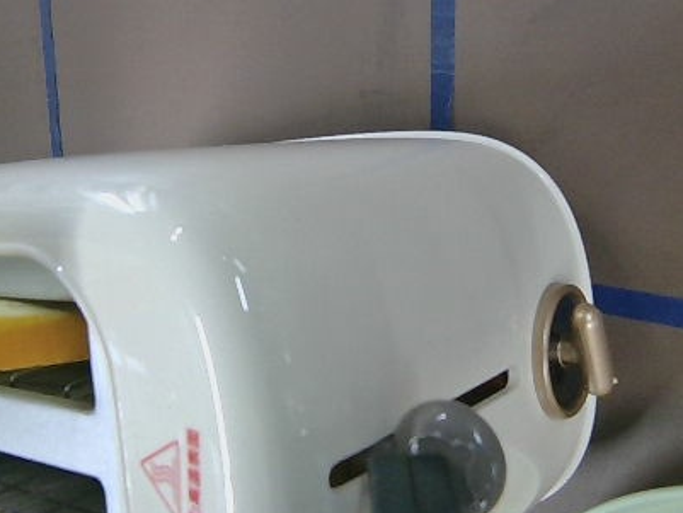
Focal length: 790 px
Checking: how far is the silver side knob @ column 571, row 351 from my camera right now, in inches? 8.9 in
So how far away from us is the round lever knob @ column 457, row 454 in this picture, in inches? 6.1 in
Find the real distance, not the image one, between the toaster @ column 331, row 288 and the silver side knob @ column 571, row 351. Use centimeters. 9.6 cm
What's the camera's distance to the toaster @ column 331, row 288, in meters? 0.161 m
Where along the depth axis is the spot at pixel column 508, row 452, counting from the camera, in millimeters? 207 mm
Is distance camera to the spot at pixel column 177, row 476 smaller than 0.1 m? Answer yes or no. No
